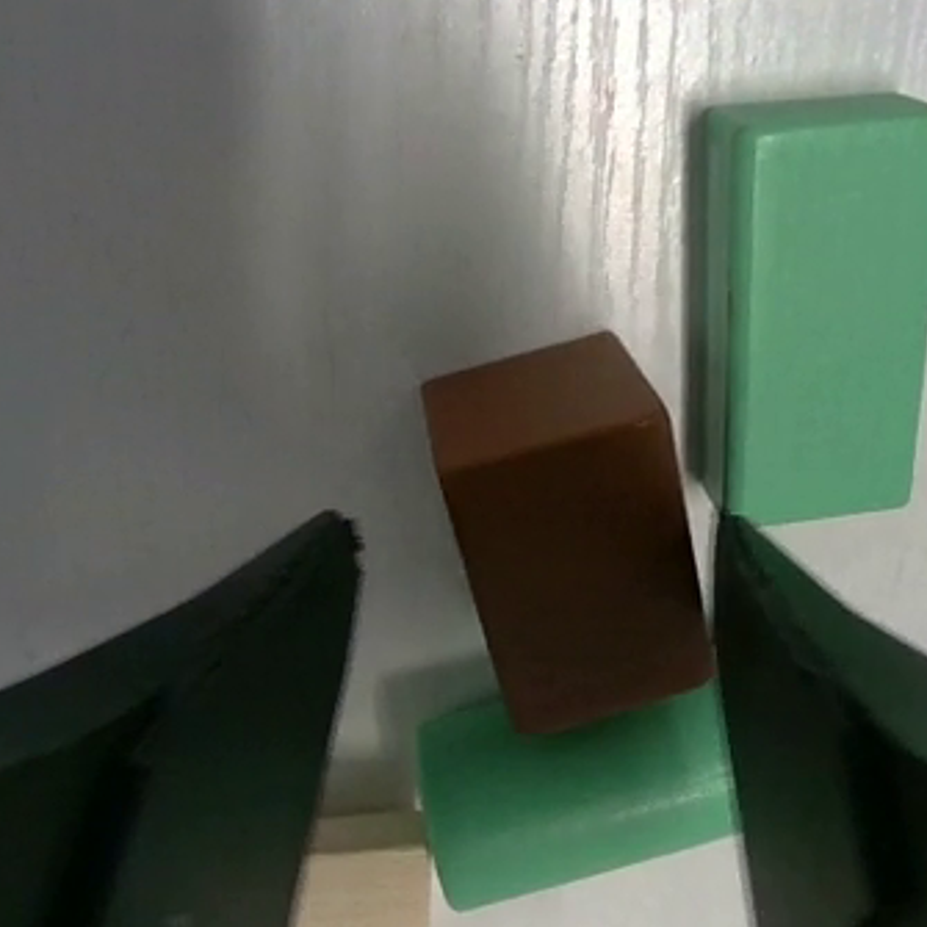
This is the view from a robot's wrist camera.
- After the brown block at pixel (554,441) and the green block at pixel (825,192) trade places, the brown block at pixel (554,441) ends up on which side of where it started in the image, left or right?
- Right
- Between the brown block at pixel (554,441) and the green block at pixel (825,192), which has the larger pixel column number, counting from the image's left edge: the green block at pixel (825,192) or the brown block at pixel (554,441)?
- The green block
